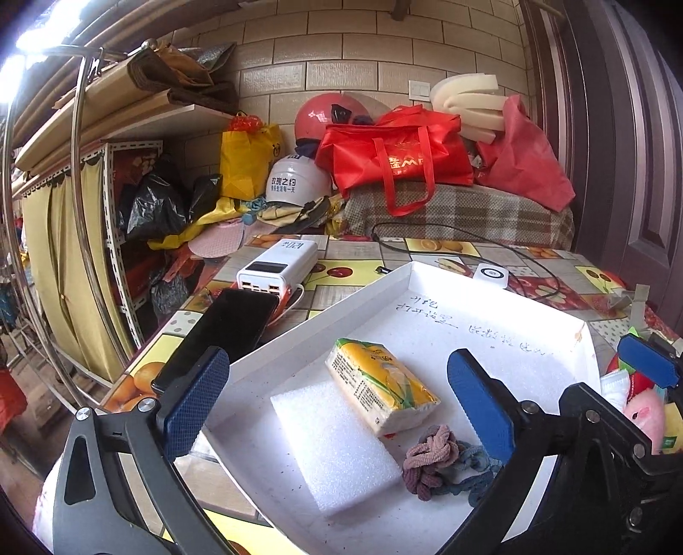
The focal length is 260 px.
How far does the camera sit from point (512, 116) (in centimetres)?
49.2

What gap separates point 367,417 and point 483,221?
652 millimetres

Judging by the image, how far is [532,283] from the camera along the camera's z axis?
37.2 centimetres

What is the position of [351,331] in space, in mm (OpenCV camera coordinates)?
(14, 52, 255)

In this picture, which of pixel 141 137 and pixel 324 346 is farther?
pixel 141 137

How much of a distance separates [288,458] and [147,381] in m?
0.14

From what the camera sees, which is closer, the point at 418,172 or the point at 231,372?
the point at 231,372

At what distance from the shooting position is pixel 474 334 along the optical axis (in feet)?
0.82

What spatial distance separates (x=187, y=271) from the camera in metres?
0.74

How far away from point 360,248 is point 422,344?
289mm

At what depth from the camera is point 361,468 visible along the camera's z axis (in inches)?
4.53

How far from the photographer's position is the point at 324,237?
0.54m

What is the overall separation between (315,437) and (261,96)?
3.530 ft

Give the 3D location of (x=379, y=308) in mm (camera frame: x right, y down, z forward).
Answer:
(46, 33, 288)

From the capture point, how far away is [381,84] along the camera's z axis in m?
0.76

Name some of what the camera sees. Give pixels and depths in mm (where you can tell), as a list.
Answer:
- black phone (221,333): 223 mm
- fruit-print table (342,252): 484 mm
- white foam block (335,444): 129 mm
- small white charger (491,276): 363 mm
- white power bank (278,267): 322 mm
- pink hair tie (427,459)

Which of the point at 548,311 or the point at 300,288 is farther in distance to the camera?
the point at 300,288

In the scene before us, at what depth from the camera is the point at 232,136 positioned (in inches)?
23.99
